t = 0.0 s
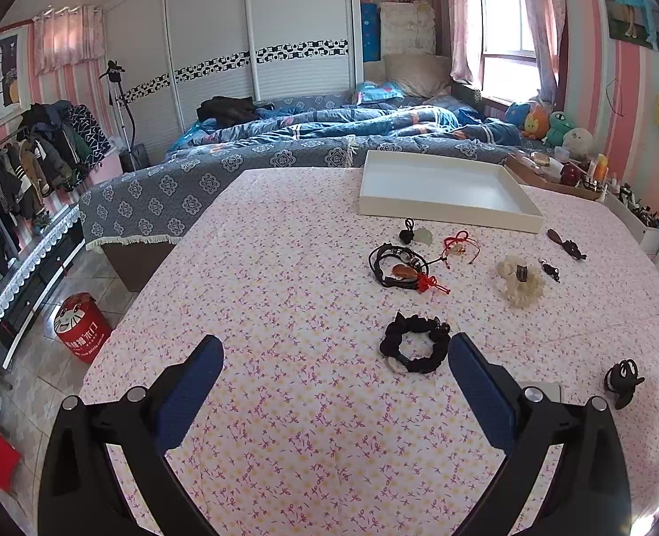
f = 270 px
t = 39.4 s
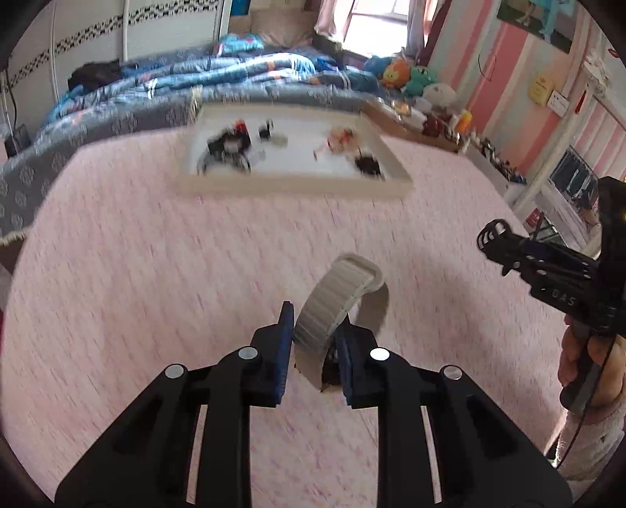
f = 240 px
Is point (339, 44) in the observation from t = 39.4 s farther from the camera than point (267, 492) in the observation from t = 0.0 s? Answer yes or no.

yes

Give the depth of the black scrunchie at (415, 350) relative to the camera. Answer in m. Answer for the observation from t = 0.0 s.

approx. 0.251 m

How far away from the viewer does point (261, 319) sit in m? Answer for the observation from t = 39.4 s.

approx. 0.203 m

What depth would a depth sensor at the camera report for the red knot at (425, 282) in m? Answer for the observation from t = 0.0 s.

approx. 0.296 m

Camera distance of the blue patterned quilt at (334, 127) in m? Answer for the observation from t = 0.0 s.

approx. 1.350 m

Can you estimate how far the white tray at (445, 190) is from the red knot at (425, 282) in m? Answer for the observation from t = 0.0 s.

approx. 0.283 m

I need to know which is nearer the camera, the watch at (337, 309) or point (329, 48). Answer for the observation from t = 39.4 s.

the watch at (337, 309)

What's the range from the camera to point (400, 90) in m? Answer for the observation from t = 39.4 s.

approx. 1.052 m

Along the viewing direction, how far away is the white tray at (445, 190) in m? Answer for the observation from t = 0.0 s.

approx. 0.491 m

